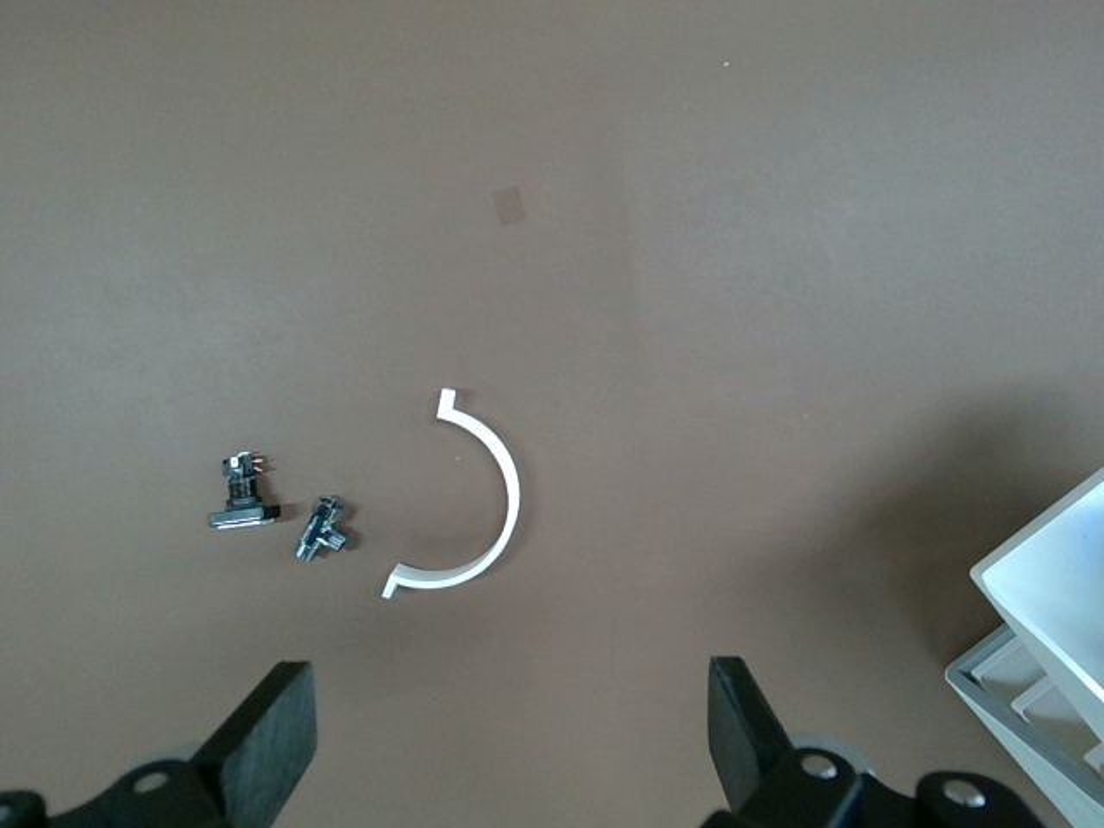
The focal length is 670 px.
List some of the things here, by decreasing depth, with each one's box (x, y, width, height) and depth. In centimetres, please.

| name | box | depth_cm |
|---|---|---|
| white curved plastic part | [383, 388, 138, 211] | 60.8 |
| white plastic bin | [947, 626, 157, 202] | 57.6 |

